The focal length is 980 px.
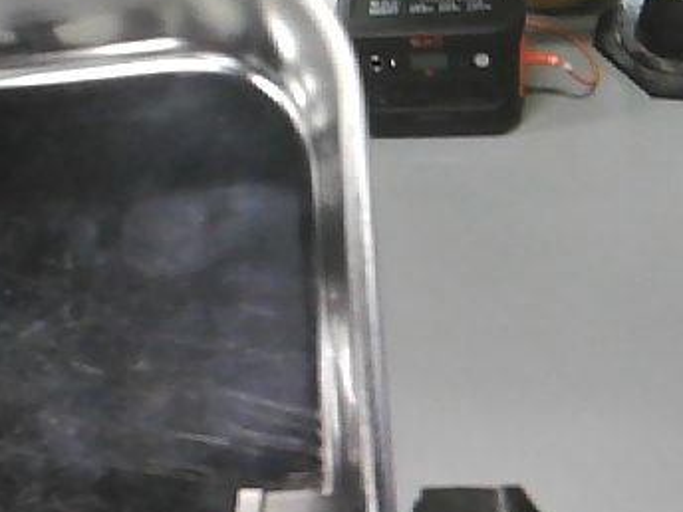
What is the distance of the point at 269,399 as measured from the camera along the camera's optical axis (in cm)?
20.8

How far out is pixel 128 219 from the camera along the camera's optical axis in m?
0.221

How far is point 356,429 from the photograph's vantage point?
5.73 inches

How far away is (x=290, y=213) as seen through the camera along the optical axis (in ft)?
0.682

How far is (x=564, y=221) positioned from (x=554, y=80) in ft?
1.150

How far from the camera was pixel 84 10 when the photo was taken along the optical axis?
20.5cm

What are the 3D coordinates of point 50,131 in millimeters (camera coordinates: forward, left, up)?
(224, 65, 28)

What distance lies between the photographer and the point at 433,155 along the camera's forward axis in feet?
5.823

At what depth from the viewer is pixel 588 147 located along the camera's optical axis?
1726 mm

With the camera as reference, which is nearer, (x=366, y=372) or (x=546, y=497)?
(x=366, y=372)

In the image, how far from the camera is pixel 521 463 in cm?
136.7

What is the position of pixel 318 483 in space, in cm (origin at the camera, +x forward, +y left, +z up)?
(20.2, 0.5, -4.7)

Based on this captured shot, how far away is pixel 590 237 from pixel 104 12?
1.466m

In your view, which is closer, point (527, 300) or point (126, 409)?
point (126, 409)

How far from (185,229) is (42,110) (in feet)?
0.141

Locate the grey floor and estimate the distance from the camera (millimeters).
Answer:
(664, 382), 1411 millimeters

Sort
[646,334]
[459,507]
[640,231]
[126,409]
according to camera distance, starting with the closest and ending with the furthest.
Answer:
[459,507], [126,409], [646,334], [640,231]

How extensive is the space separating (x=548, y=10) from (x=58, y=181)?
1.838m
